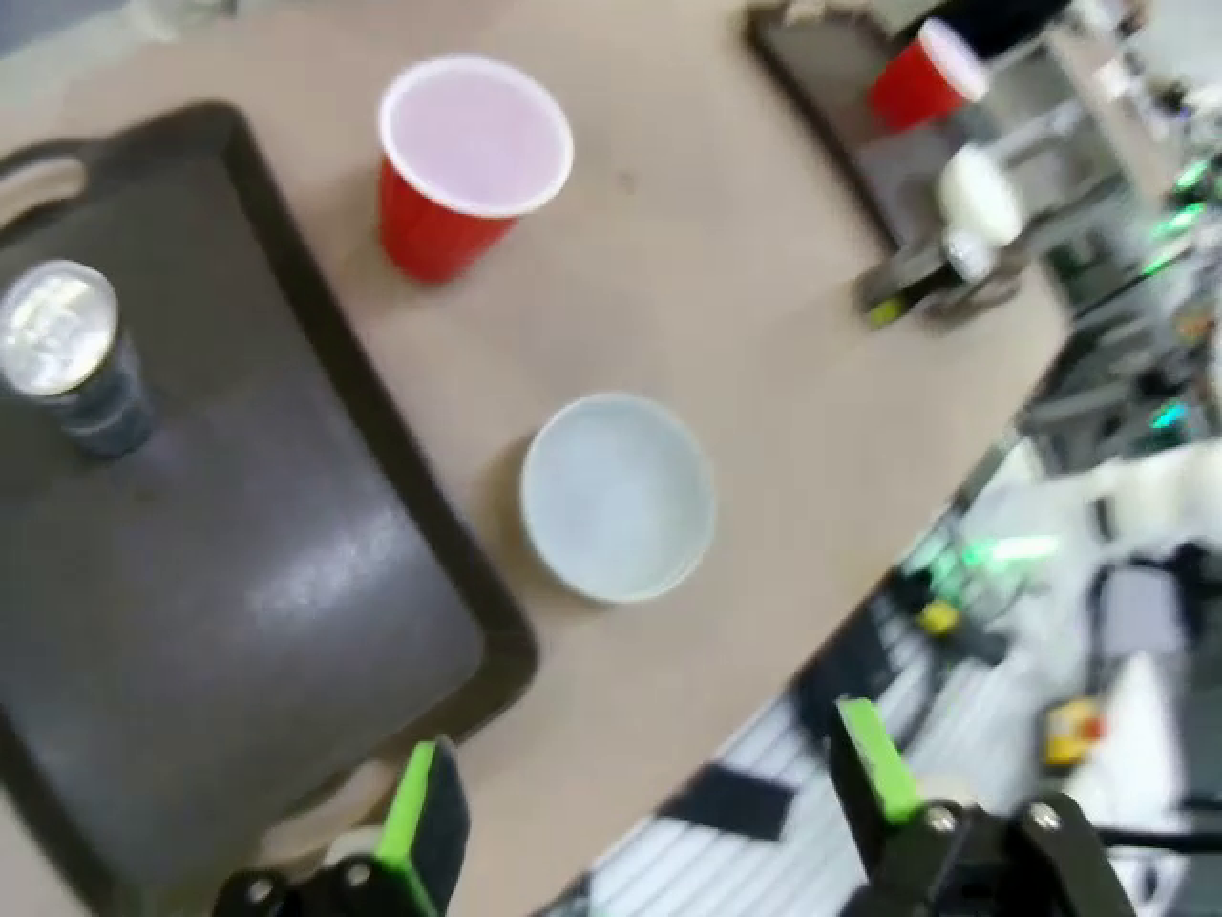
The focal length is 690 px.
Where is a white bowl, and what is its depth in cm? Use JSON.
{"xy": [621, 497], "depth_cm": 40.5}
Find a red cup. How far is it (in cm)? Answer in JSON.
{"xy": [468, 161], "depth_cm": 31.2}
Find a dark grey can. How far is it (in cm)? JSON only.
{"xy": [75, 365], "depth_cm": 18.3}
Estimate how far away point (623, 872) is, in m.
0.514
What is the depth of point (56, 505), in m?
0.250
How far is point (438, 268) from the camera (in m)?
0.340
